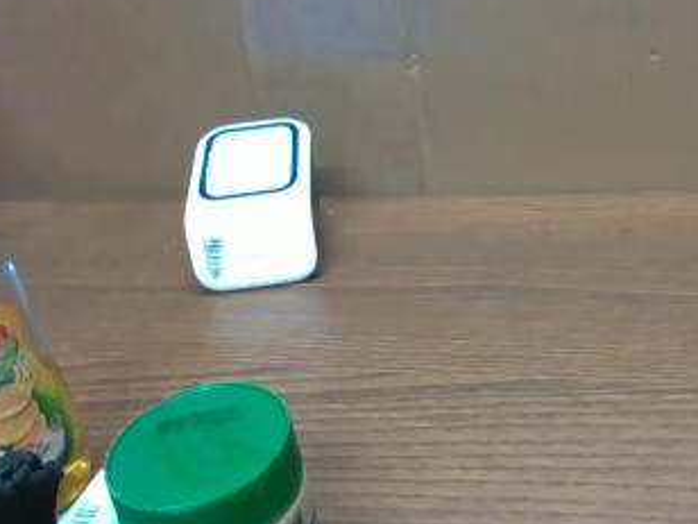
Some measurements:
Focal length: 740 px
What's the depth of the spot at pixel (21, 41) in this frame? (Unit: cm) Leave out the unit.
72.1
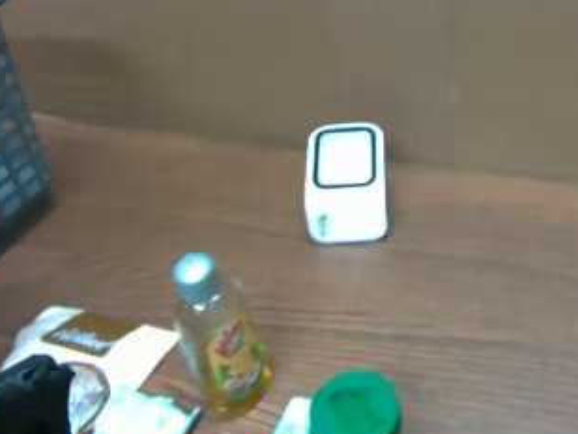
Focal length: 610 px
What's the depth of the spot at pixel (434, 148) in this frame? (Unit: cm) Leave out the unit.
76.6
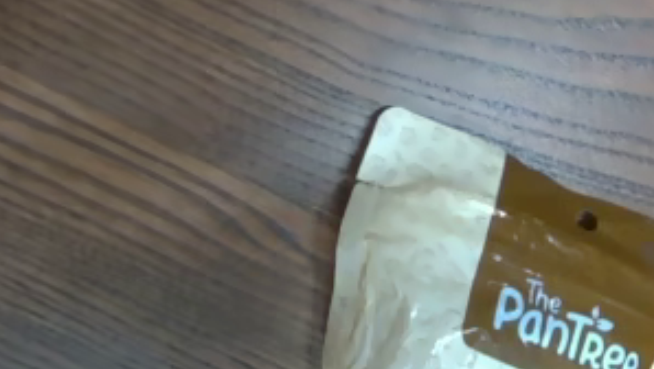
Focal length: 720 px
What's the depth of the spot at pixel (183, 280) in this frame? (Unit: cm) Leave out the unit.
23.6
